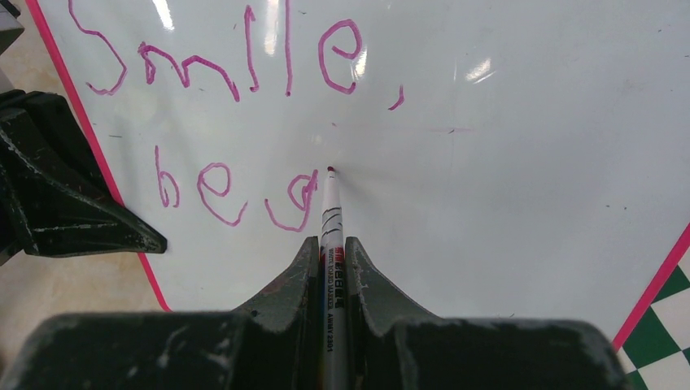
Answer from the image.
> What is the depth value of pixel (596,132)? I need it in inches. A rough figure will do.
6
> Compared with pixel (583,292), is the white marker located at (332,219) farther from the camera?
no
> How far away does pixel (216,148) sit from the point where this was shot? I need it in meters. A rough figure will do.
0.21
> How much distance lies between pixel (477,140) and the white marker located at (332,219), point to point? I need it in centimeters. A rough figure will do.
8
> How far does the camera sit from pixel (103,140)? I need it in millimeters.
221
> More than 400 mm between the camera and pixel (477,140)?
no
